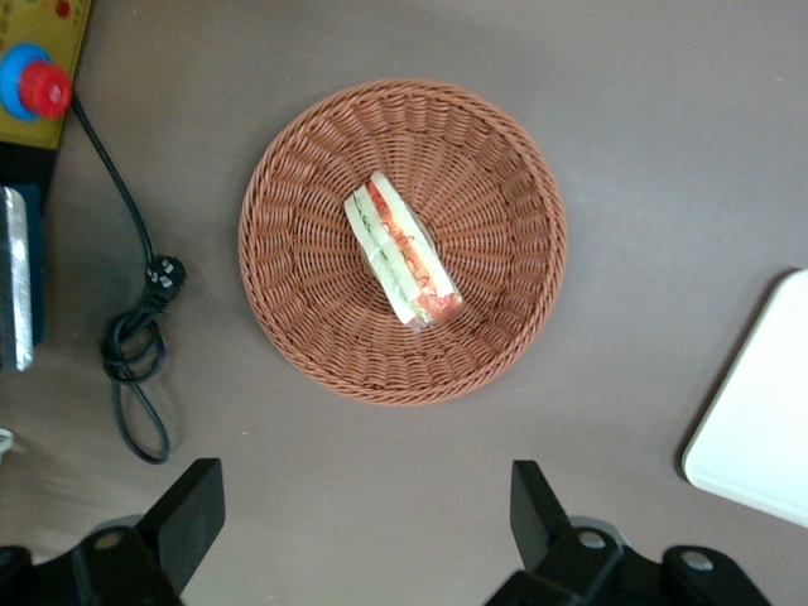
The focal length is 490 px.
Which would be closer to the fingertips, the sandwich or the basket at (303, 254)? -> The sandwich, it's closer.
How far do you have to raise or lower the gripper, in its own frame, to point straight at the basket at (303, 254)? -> Shift 5.3 cm up.
